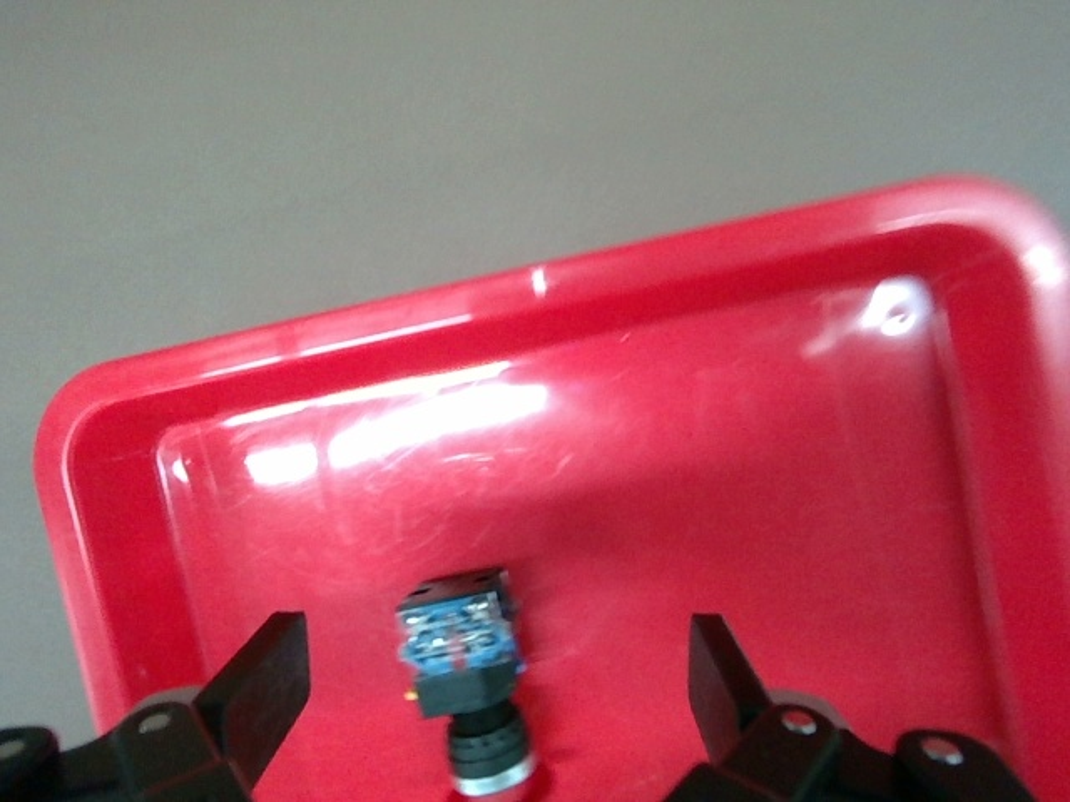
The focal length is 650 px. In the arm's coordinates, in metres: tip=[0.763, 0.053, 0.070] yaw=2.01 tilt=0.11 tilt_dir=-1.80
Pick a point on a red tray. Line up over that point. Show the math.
Red tray: pixel (789, 421)
Where the gripper would land: (528, 577)
Offset right in the picture ≈ 0.090 m
Offset up in the picture ≈ 0.054 m
Picture right, in the arm's axes = (cos(yaw), sin(yaw)) = (cos(2.01), sin(2.01)) = (-0.425, 0.905)
Picture up, in the arm's axes = (-sin(yaw), cos(yaw)) = (-0.905, -0.425)
Move = offset right × picture right + offset up × picture up = 0.090 × (-0.425, 0.905) + 0.054 × (-0.905, -0.425) = (-0.087, 0.058) m
Goal = tip + move = (0.763, 0.053) + (-0.087, 0.058) = (0.676, 0.111) m
Length of the move = √((-0.087)² + 0.058²) = 0.105 m
Lined up to begin with (within 0.02 m)? 0.105 ≥ 0.02, so no
